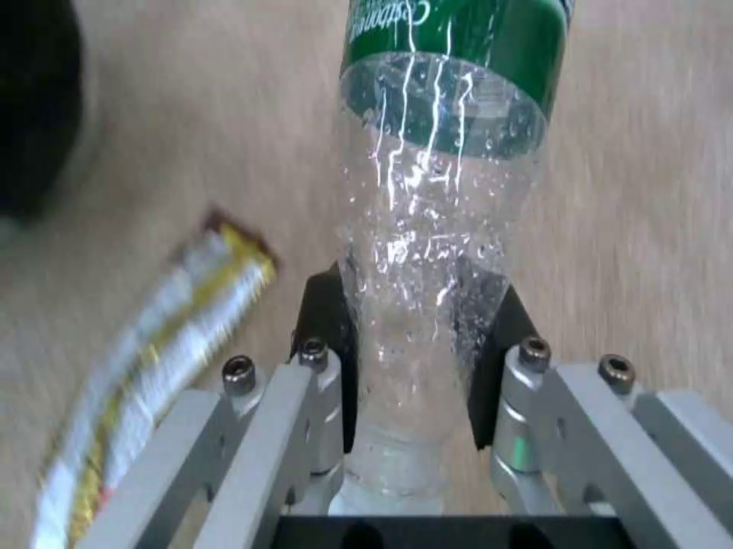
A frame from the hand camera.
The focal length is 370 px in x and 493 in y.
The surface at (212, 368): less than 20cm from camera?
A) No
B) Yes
A

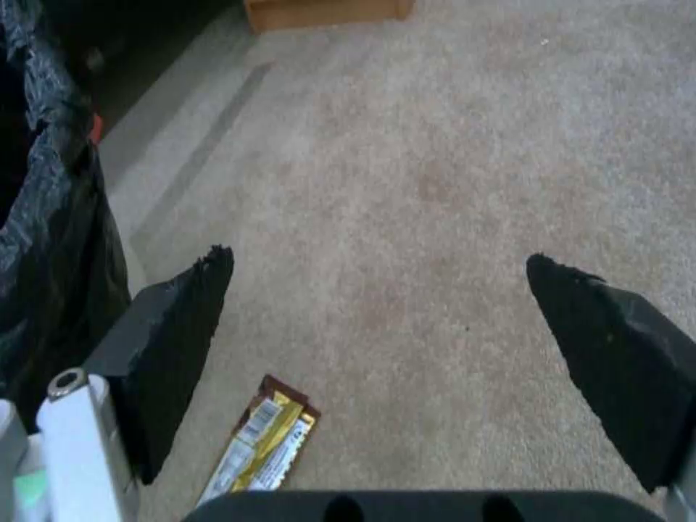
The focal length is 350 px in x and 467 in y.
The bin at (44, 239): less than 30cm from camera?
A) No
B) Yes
B

